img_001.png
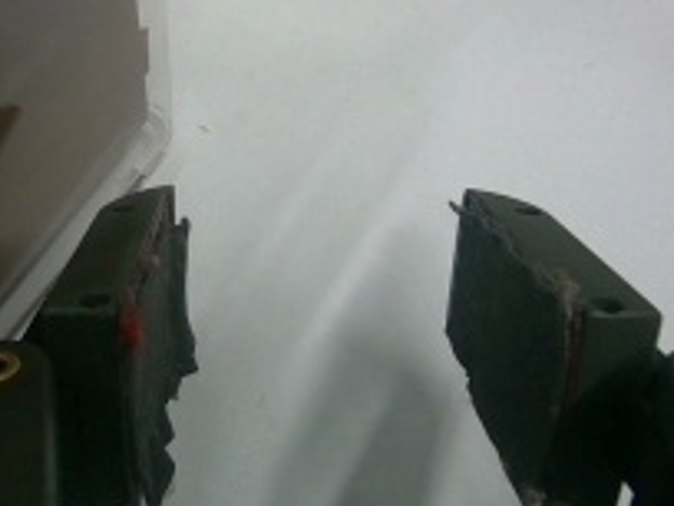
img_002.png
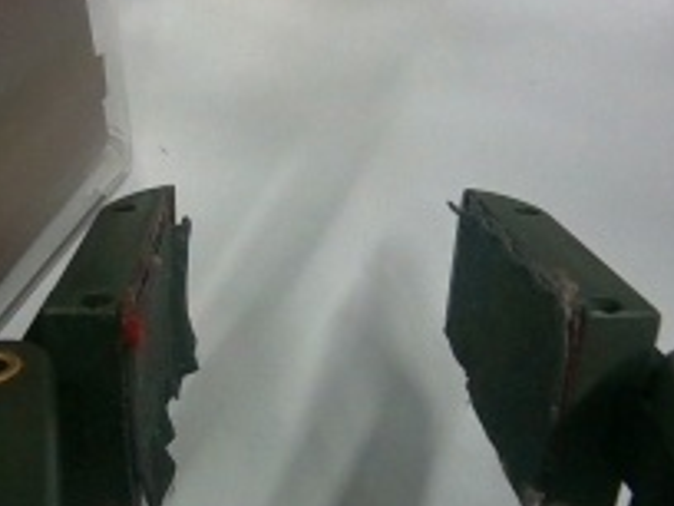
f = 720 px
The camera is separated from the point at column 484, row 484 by 4.6 inches.
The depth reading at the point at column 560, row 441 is 3.0 inches.
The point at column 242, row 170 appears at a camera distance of 5.7 inches.
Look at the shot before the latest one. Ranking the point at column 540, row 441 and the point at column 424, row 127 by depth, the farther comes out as the point at column 424, row 127.
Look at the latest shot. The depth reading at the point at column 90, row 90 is 4.6 inches.
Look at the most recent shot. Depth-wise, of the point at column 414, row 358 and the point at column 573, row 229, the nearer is the point at column 414, row 358.
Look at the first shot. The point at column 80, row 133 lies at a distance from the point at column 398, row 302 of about 2.4 inches.
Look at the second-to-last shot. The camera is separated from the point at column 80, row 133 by 4.2 inches.
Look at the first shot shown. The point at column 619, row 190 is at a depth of 5.8 inches.
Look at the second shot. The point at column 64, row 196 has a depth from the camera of 4.8 inches.
